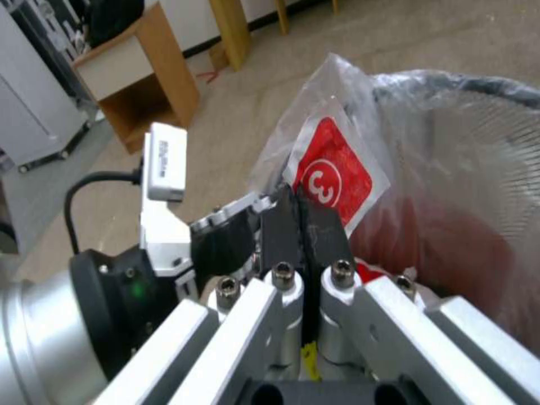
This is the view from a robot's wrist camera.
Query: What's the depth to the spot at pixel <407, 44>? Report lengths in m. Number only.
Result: 1.19
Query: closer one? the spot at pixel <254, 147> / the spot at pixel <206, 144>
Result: spot at pixel <254, 147>
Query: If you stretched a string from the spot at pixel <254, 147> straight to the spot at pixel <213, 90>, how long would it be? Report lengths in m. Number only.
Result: 0.73
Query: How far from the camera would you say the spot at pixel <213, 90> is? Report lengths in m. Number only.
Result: 1.78
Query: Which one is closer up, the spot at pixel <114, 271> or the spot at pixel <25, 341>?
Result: spot at pixel <25, 341>
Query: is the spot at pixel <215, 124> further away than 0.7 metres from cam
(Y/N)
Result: Y.
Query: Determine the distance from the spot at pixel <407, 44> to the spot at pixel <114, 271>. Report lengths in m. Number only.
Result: 1.36
